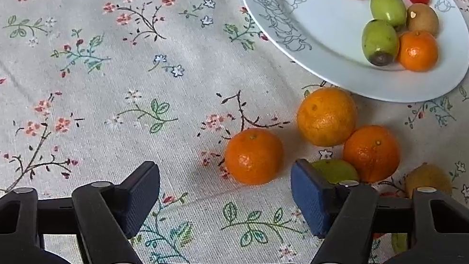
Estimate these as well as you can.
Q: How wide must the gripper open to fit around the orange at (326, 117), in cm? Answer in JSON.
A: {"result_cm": 3.4}
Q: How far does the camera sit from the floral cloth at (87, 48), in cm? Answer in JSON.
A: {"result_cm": 23.1}
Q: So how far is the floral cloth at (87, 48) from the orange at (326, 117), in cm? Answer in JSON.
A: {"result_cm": 16.1}
